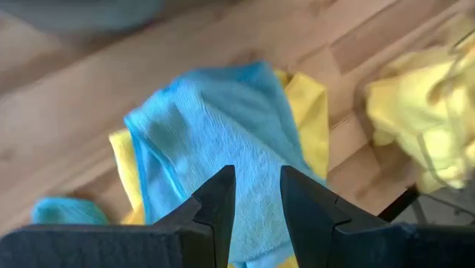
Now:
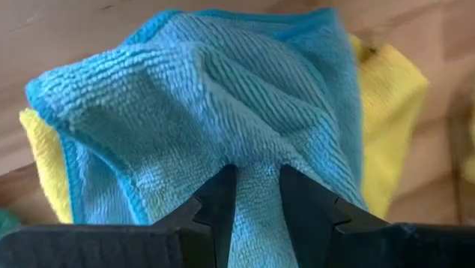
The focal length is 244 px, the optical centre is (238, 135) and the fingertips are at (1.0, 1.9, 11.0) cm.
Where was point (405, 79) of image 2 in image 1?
[311, 90]
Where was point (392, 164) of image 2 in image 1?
[323, 138]
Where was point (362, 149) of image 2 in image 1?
[297, 131]
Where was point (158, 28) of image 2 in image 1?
[177, 85]
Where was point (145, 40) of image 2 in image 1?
[174, 91]
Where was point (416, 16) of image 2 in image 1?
[314, 54]
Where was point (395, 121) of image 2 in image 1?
[314, 113]
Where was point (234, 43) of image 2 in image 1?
[215, 85]
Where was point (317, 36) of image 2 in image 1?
[258, 75]
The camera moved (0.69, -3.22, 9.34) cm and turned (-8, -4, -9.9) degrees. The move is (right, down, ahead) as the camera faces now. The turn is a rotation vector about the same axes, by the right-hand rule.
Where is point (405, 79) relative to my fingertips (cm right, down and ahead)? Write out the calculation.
Same point in image 1: (311, 90)
Lens distortion: small
Corrected for the turn = (311, 90) rotated by (8, 4, 9.9) degrees = (343, 68)
Disparity in x = 343 − 405 = -62 px
Pixels from centre = 343 − 238 = 105 px
Depth = (focal length × move right − pixels from centre × move ahead) ÷ disparity = (244 × 0.69 − 105 × 9.34) ÷ (-62) = (168.36 − 980.7) ÷ (-62) = -812.34 ÷ (-62) = 13.1 cm
Right of the camera = (x − centre x) × depth ÷ focal length = (405 − 238) × 13.1 ÷ 244 = 9.0 cm
Down from the camera = (y − centre y) × depth ÷ focal length = (79 − 135) × 13.1 ÷ 244 = -3.0 cm
From the fingertips = (right, down, depth) − fingertips = (9.0, -3.0, 13.1) − (1.0, 1.9, 11.0) = (8.0, -4.9, 2.1) cm
Between the fingers? no
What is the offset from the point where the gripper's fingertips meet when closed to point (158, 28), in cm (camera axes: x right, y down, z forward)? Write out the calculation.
Same point in image 1: (177, 85)
Lens distortion: small
Corrected for the turn = (177, 85) rotated by (8, 4, 9.9) degrees = (205, 41)
Disparity in x = 205 − 158 = 47 px
Pixels from centre = 205 − 238 = -33 px
Depth = (focal length × move right − pixels from centre × move ahead) ÷ disparity = (244 × 0.69 − (-33) × 9.34) ÷ 47 = (168.36 − (-308.22)) ÷ 47 = 476.58 ÷ 47 = 10.1 cm
Right of the camera = (x − centre x) × depth ÷ focal length = (158 − 238) × 10.1 ÷ 244 = -3.3 cm
Down from the camera = (y − centre y) × depth ÷ focal length = (28 − 135) × 10.1 ÷ 244 = -4.4 cm
From the fingertips = (right, down, depth) − fingertips = (-3.3, -4.4, 10.1) − (1.0, 1.9, 11.0) = (-4.3, -6.3, -0.9) cm
Between the fingers? no
